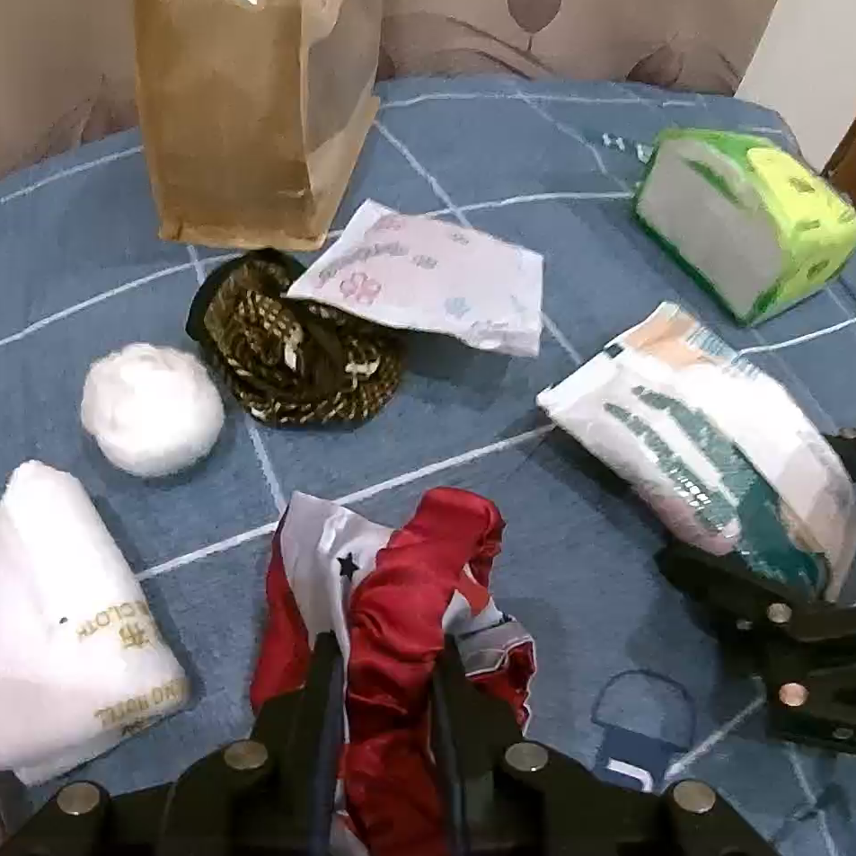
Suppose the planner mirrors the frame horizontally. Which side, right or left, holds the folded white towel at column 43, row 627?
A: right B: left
A
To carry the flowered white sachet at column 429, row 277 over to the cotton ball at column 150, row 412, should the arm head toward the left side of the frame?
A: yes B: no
A
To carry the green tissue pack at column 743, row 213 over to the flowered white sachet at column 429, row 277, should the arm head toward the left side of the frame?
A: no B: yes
B
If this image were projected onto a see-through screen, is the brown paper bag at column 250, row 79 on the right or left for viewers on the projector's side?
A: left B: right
A
